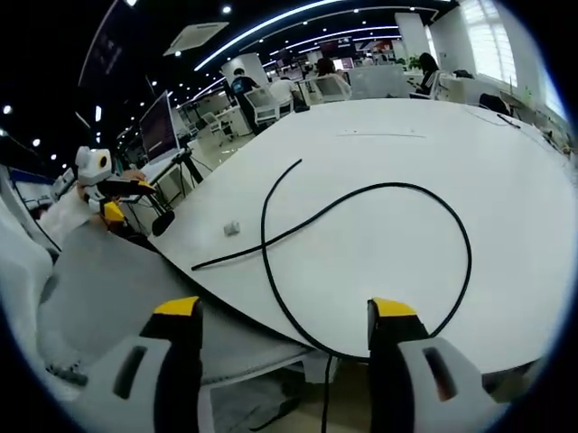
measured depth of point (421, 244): 219 mm
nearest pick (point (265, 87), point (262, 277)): Point (262, 277)
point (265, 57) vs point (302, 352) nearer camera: Point (302, 352)
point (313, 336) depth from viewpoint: 188 mm
